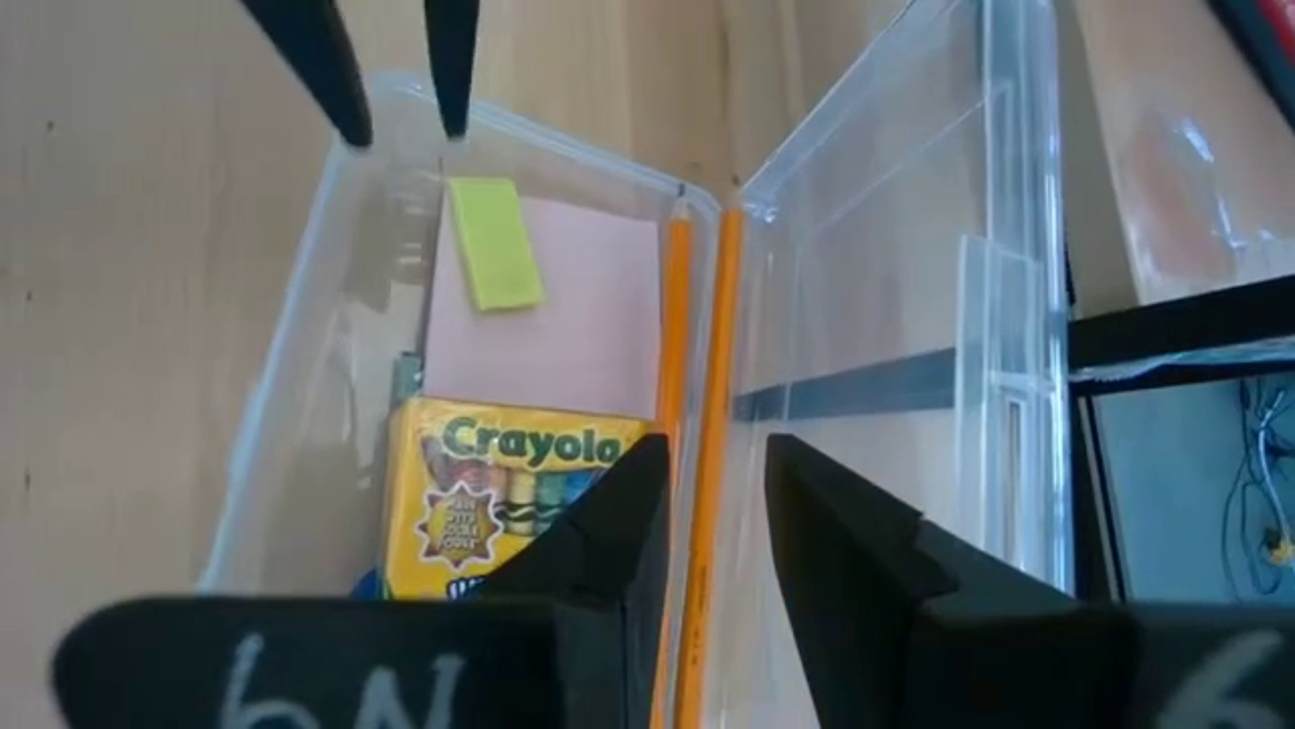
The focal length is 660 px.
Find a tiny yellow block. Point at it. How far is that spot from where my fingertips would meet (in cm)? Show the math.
Where the fingertips would meet: pixel (705, 475), depth ≈ 10.9 cm
Tiny yellow block: pixel (492, 241), depth ≈ 22.2 cm
Forward = object depth − fingertip depth = 22.2 − 10.9 = 11.3 cm
Right of the fingertips ≈ -6.1 cm
Down from the fingertips ≈ -6.0 cm
Distance = √(forward² + right² + down²) = √(11.3² + (-6.1)² + (-6.0)²) = 14.2 cm
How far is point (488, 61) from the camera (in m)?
0.24
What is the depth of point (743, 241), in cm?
28.1
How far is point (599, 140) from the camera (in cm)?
25.5
